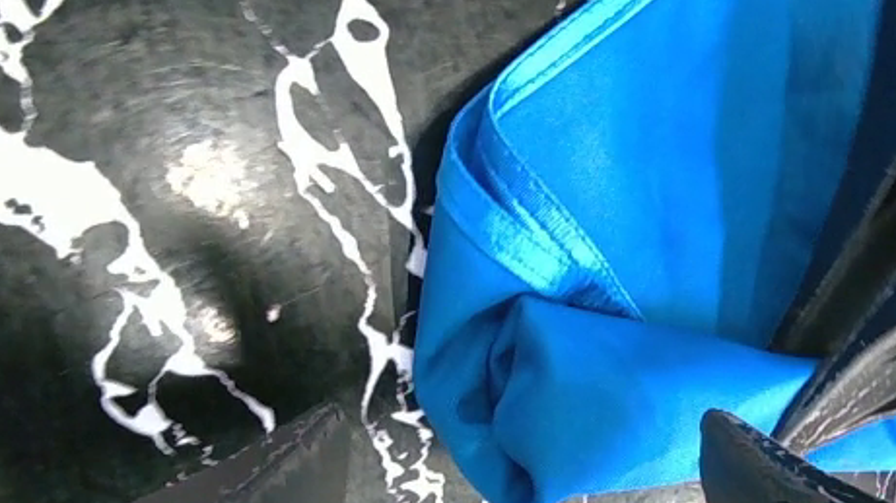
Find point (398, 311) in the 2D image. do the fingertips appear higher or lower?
Lower.

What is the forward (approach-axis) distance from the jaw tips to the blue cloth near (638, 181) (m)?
0.071 meters.

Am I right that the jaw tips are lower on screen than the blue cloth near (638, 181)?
Yes.

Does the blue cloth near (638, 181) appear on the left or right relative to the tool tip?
Right.

